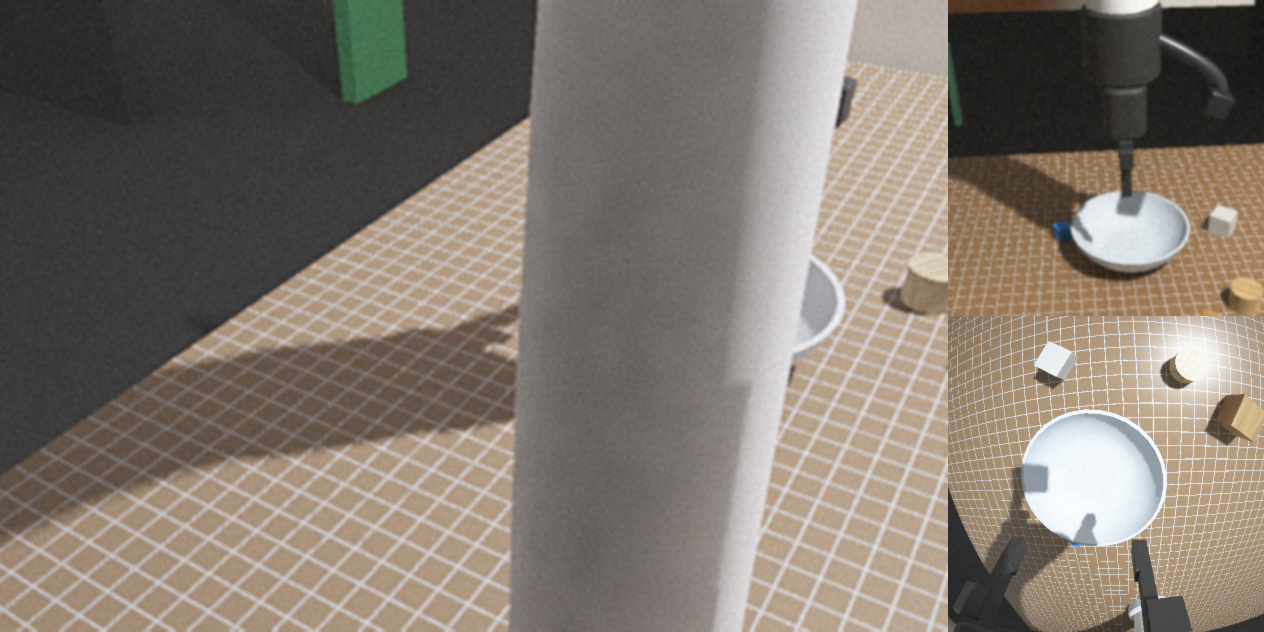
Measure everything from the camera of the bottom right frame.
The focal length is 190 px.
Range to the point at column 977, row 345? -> Roughly 16.6 centimeters.
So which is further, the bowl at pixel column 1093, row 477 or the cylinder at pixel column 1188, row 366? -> The bowl.
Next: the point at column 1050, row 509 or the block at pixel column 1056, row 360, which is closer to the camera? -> The block at pixel column 1056, row 360.
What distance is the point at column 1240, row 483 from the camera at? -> Roughly 20.3 centimeters.
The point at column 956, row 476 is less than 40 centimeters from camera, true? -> Yes.
